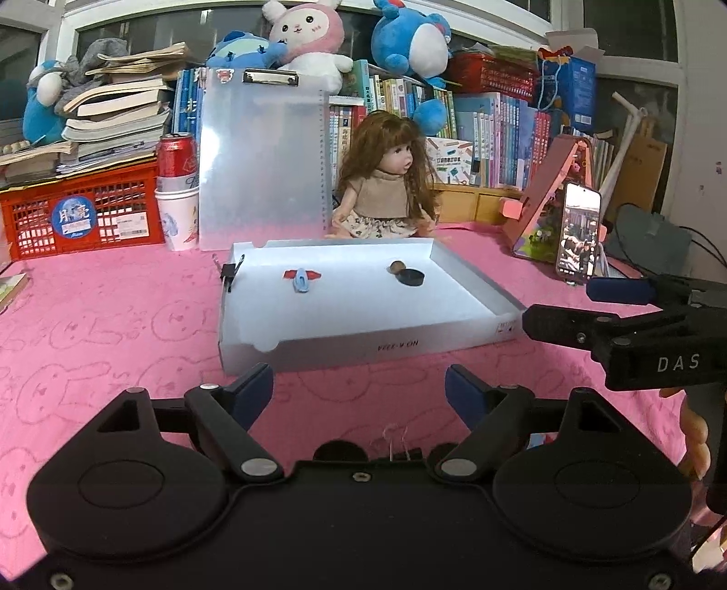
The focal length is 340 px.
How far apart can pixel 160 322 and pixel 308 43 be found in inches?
23.39

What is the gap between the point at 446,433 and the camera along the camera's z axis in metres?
0.232

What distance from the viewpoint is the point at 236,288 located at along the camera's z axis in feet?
1.260

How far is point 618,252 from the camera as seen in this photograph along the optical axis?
24.83 inches

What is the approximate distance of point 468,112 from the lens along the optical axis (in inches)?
25.50

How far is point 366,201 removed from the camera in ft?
1.895

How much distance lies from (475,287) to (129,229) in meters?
0.569

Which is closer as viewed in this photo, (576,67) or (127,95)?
(127,95)

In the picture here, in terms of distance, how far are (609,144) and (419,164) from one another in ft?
2.078

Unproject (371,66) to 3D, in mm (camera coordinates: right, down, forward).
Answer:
(17, -468, 585)

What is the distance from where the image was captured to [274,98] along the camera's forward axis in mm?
505

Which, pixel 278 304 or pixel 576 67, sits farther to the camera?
pixel 576 67

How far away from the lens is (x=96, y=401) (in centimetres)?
20.4

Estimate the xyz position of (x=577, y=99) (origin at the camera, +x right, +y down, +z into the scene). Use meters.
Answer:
(0.565, -0.511, 0.656)

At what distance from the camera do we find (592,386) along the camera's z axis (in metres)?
0.280

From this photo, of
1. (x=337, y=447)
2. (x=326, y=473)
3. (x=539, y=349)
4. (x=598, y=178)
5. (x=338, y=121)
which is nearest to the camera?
(x=326, y=473)

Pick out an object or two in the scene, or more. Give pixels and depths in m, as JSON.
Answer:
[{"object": "frosted clipboard", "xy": [263, 163], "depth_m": 0.516}, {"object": "black round lid", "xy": [411, 277], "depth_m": 0.437}, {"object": "red crate", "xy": [85, 214], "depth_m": 0.444}, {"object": "stand", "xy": [619, 157], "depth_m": 0.662}, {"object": "long-haired doll", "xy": [386, 182], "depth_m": 0.562}, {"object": "shallow white box", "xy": [473, 277], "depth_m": 0.428}]

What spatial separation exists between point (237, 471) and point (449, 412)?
0.223 metres
